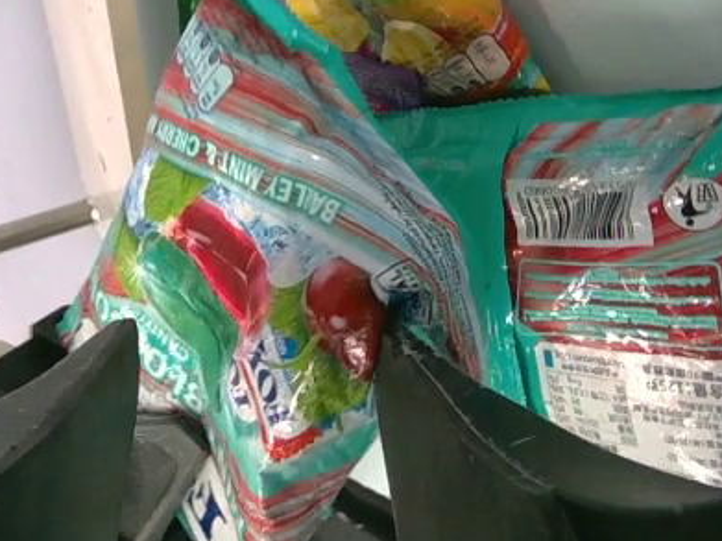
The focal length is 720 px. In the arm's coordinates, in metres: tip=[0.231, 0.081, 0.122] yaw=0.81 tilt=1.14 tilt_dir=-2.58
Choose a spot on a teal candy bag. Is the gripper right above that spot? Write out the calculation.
Teal candy bag: pixel (610, 213)
Where the gripper would land: (289, 311)
Offset right in the picture ≈ 0.010 m
Offset up in the picture ≈ 0.008 m
Picture right, in the arm's axes = (cos(yaw), sin(yaw)) = (cos(0.81), sin(0.81)) = (0.689, 0.724)
Picture up, in the arm's axes = (-sin(yaw), cos(yaw)) = (-0.724, 0.689)
Move = offset right × picture right + offset up × picture up = 0.010 × (0.689, 0.724) + 0.008 × (-0.724, 0.689) = (0.001, 0.013) m
Target = tip + move = (0.231, 0.081) + (0.001, 0.013) = (0.232, 0.094) m
Length of the move = √(0.001² + 0.013²) = 0.013 m
Lined up (within 0.02 m)? 0.013 < 0.02, so yes
